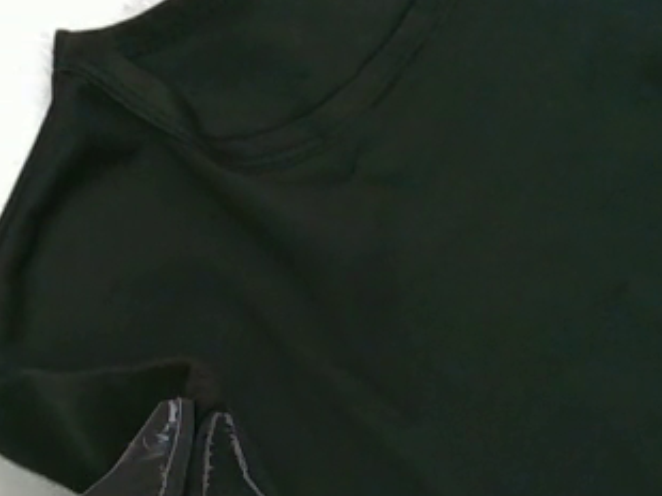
Question: What's the camera depth reading for the surface at <73, 272>?
Answer: 0.265 m

Question: What's the camera depth reading for the surface at <645, 328>?
Answer: 0.351 m

Question: What's the camera depth reading for the surface at <648, 306>?
Answer: 0.352 m

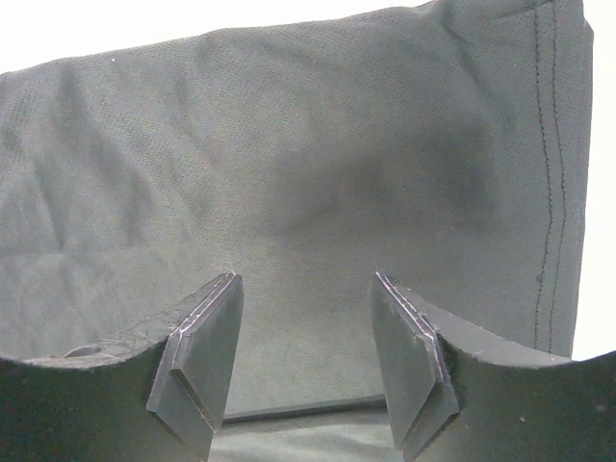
Question: What's the camera depth reading for the surface at <74, 245>?
Answer: 0.204 m

Question: What's the camera depth reading for the flat black cloth near <288, 144>?
Answer: 0.178 m

Question: What's the camera depth reading for the surface at <482, 185>?
Answer: 0.178 m

